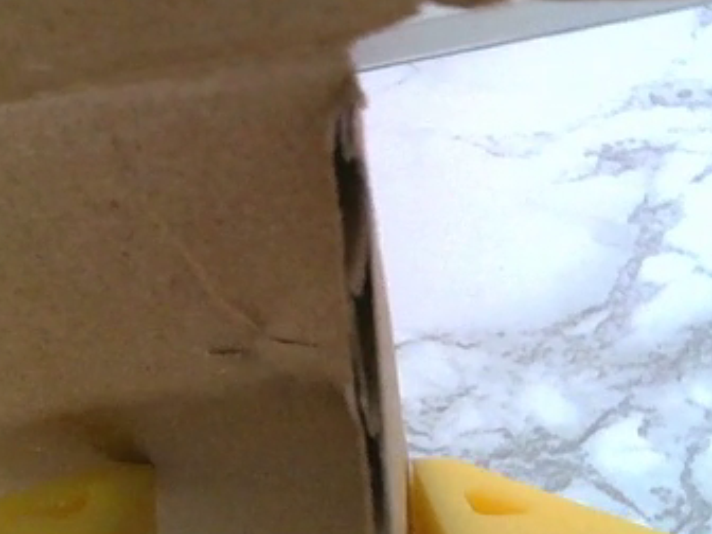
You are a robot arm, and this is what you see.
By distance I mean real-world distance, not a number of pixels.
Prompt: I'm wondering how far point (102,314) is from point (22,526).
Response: 0.020 meters

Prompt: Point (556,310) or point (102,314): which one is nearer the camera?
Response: point (102,314)

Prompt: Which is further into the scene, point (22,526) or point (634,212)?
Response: point (634,212)

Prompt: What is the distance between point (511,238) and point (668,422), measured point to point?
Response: 0.076 meters

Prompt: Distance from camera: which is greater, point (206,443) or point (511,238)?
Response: point (511,238)

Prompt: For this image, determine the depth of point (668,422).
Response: 0.258 meters

